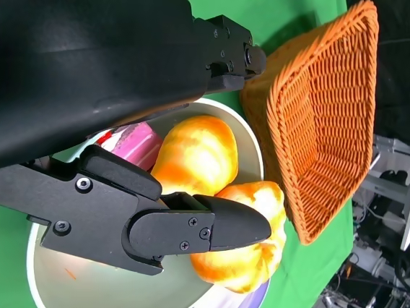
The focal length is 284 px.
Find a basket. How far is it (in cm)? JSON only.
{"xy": [325, 108], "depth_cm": 43.9}
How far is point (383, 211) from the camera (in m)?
1.72
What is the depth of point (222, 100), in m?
0.33
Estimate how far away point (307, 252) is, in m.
0.66
